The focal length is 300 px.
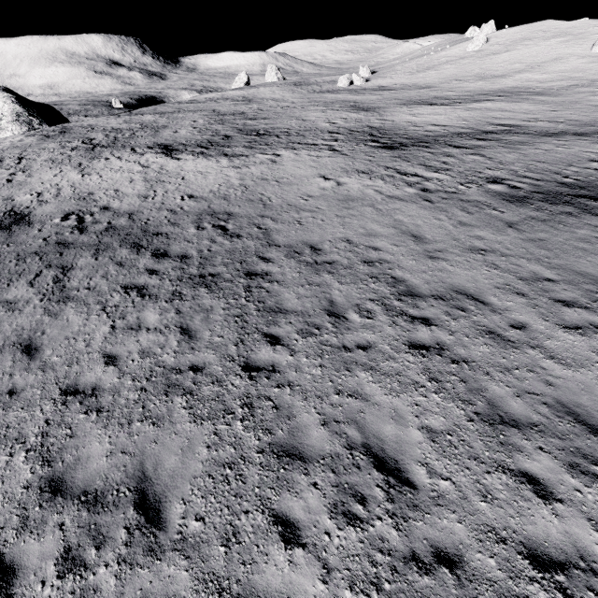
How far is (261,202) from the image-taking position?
15.8m

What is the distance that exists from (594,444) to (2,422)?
1162cm

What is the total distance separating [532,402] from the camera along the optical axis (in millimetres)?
6102

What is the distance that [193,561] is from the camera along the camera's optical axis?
4375 mm

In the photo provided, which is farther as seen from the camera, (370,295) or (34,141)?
(34,141)

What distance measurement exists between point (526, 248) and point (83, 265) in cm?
1647

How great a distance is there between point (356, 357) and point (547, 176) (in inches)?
709

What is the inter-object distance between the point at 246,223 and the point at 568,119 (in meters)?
35.6

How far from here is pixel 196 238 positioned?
12.7m

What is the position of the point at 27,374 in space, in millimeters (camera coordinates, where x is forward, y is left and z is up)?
(7301, 6628, -1837)

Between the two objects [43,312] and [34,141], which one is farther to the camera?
[34,141]

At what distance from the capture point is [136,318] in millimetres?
8781

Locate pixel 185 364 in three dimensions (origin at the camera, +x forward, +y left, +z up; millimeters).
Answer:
(7301, 2772, -1608)

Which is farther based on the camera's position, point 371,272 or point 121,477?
point 371,272

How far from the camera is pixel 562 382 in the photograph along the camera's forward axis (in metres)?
6.43

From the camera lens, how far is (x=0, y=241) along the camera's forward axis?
1340 centimetres

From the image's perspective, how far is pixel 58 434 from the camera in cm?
602

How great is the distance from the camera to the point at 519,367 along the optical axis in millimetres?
6785

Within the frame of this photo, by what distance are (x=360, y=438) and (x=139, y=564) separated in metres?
3.93

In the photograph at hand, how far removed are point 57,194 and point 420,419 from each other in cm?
2299

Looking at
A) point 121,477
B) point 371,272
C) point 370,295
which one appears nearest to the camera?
point 121,477

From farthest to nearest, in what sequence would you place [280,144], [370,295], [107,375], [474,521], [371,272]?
[280,144] → [371,272] → [370,295] → [107,375] → [474,521]

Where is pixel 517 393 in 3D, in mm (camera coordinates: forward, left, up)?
(6270, -4575, -1989)
